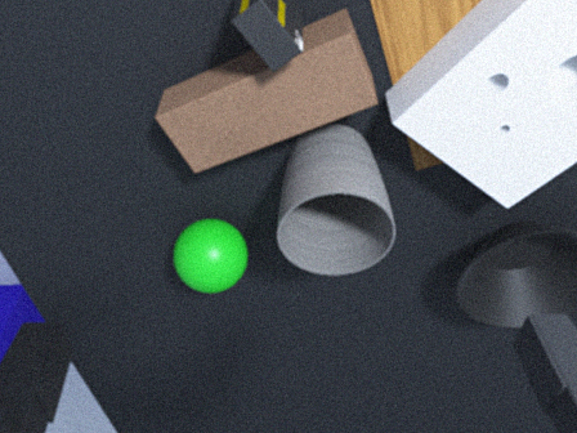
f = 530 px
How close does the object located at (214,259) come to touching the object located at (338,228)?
about 2.1 inches
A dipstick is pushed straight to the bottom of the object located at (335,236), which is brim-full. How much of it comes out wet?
about 3.0 inches
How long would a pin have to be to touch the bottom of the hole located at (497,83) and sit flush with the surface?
about 0.4 inches
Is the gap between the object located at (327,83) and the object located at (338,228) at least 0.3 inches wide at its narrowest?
yep
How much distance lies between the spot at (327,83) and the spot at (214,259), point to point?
about 6.0 inches
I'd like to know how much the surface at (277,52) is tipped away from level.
about 0 deg
